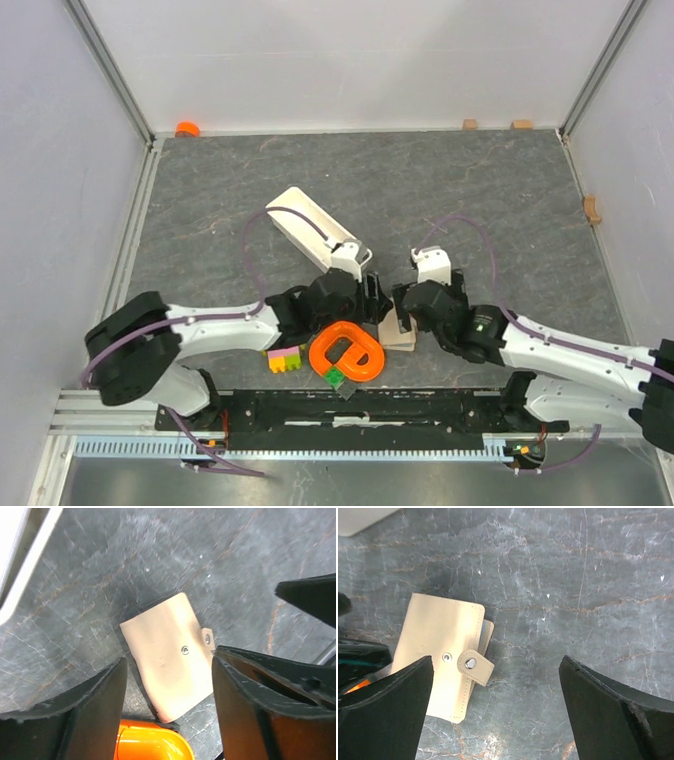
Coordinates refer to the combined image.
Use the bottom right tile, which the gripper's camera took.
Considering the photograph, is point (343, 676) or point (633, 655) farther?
point (633, 655)

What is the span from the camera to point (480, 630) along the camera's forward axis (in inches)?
7.80

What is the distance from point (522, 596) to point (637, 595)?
12.0 centimetres

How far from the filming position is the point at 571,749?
0.232 metres

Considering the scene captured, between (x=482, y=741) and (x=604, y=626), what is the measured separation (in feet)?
0.556

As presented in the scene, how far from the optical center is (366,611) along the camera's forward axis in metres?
0.214

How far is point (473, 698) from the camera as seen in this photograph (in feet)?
0.732

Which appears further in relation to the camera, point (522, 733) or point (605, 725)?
point (522, 733)

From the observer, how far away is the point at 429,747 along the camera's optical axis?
0.718 feet

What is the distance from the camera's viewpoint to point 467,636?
0.198m

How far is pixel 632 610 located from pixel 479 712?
188 mm

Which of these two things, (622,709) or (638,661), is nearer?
(622,709)

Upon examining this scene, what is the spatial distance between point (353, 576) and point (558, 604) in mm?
203

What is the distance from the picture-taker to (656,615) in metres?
0.240

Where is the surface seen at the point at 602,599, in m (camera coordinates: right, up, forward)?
(0.099, 0.035, 0.235)

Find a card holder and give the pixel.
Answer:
[439,661]

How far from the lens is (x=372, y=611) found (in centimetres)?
21.4

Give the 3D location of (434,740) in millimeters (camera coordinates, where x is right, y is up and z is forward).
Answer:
(-70, -104, 219)
